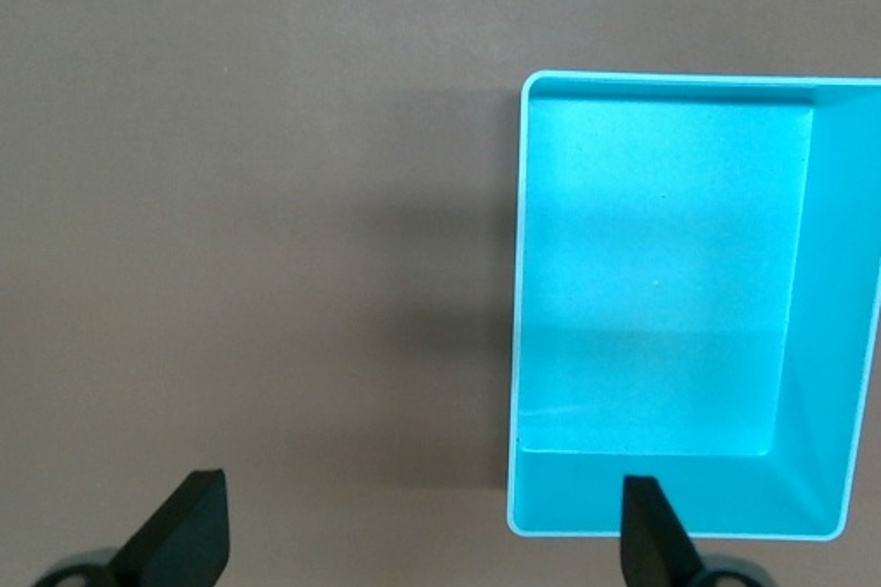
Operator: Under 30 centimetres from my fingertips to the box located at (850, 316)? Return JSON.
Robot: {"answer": false}
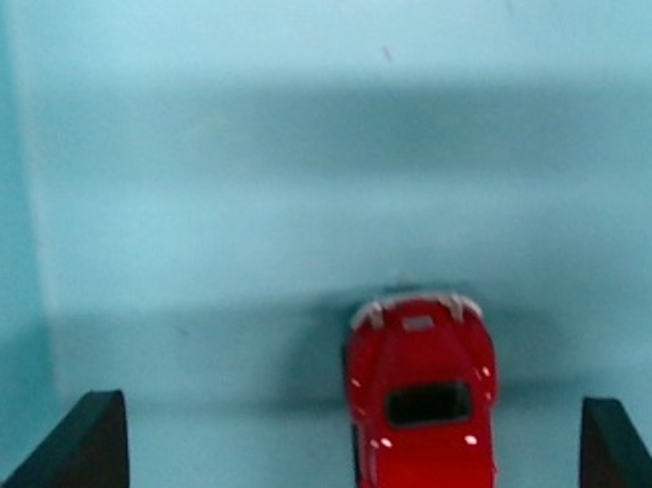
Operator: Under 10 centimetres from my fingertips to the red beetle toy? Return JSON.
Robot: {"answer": true}
